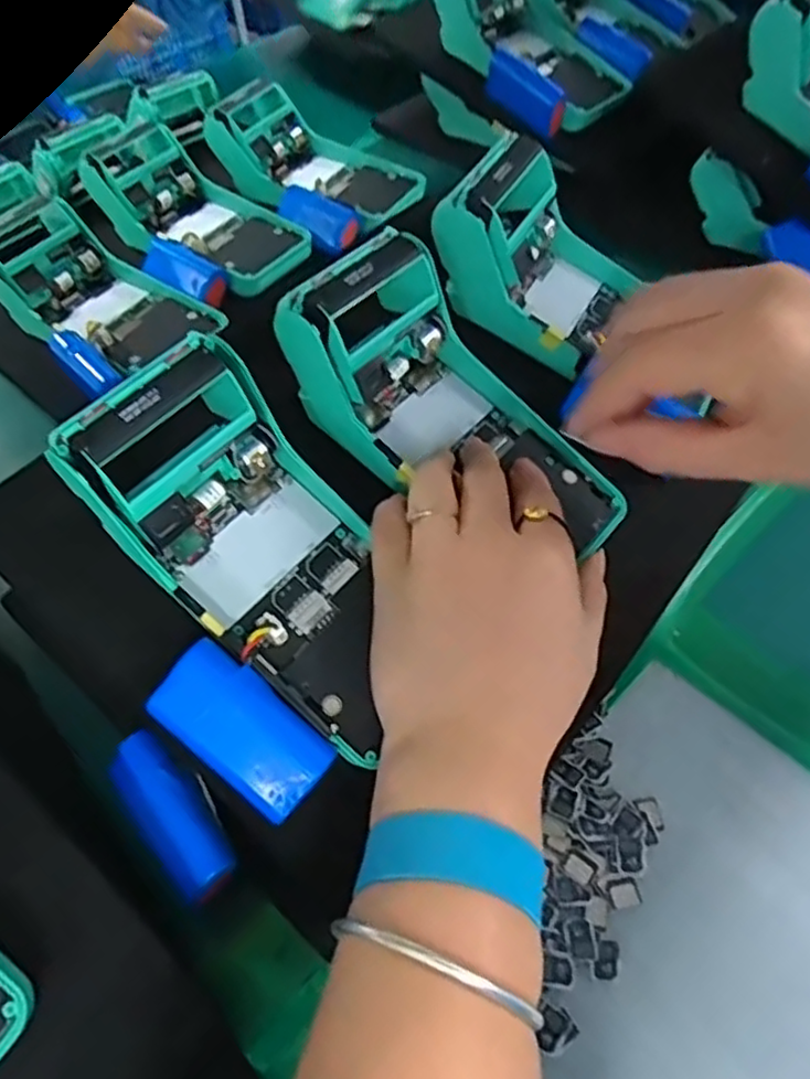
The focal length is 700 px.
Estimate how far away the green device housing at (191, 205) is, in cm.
53.1
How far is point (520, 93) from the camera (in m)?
0.524
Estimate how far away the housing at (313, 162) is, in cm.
56.5
